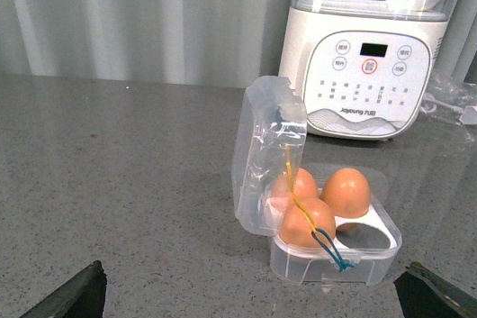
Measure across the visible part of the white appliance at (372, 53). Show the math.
Real size: about 18.9 cm
Opposite edges: (285, 39), (432, 63)
Size in the image = sqrt((432 - 285)^2 + (63 - 39)^2) = 149 px
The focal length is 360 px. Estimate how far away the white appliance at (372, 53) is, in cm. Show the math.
Depth = focal length * real size / size in the image = 360 * 18.9 / 149 = 45.7 cm
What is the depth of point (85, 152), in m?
0.452
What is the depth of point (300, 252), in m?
0.260
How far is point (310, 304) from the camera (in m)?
0.260
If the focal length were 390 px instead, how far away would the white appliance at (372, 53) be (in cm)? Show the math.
Depth = focal length * real size / size in the image = 390 * 18.9 / 149 = 49.5 cm
